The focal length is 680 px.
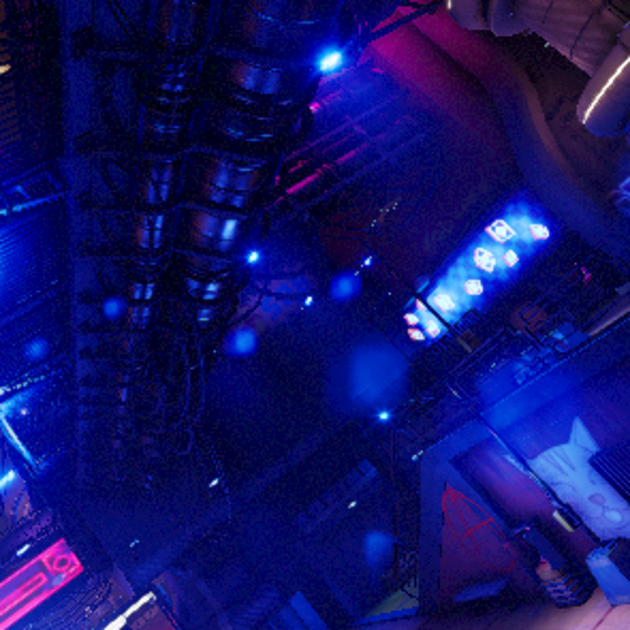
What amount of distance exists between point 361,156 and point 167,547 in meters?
19.3

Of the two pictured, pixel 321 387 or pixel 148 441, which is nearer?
pixel 148 441

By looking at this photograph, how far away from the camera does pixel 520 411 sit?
54.8 ft

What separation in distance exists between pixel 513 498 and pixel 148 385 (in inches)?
417

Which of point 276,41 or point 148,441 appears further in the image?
point 148,441

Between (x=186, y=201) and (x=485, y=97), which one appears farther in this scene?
(x=485, y=97)

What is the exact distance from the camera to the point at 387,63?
32.1m

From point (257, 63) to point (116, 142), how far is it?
253cm

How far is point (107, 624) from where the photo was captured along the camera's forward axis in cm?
3292

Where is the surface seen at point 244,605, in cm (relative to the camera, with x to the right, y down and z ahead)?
(-341, 1331, 3115)

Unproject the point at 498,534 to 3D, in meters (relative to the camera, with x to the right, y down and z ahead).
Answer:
(4.68, 5.95, 19.87)

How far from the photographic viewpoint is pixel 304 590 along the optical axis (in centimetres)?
3336

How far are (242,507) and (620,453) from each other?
863 inches

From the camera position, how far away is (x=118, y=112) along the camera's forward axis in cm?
1061

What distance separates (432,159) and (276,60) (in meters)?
23.6

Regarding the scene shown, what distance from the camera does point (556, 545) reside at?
59.5ft

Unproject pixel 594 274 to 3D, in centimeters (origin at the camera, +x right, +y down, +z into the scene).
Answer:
(1044, -156, 2974)

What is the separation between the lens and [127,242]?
44.4ft

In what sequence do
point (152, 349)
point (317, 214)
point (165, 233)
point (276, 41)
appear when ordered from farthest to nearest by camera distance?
point (317, 214) > point (152, 349) > point (165, 233) > point (276, 41)

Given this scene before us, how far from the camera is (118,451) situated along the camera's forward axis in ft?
80.1

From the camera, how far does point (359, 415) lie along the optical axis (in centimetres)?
3536

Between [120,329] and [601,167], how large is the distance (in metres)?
21.0

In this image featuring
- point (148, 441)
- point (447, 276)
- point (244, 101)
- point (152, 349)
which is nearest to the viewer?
point (244, 101)
